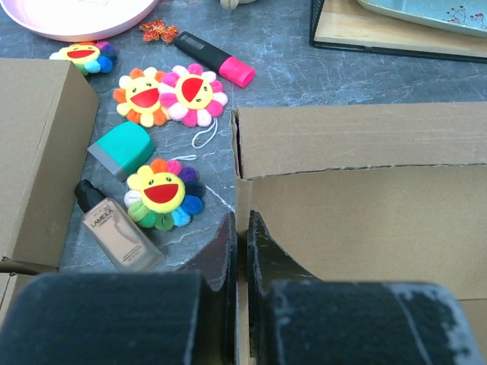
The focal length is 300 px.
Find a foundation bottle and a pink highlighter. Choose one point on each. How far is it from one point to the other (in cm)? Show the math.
Foundation bottle: at (132, 252), depth ~ 23.9 cm
Pink highlighter: at (210, 56), depth ~ 33.7 cm
Offset in the image plane ~ 20.6 cm
Depth offset = 33.7 - 23.9 = 9.8 cm
Straight-line distance = sqrt(offset in the image plane**2 + depth offset**2) = sqrt(20.6**2 + 9.8**2) = 22.8 cm
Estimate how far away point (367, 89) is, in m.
0.342
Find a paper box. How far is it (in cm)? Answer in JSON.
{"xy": [370, 192], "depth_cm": 18.7}
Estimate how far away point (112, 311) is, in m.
0.031
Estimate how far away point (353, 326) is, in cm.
3.0
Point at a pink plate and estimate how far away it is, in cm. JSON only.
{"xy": [70, 20], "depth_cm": 36.6}
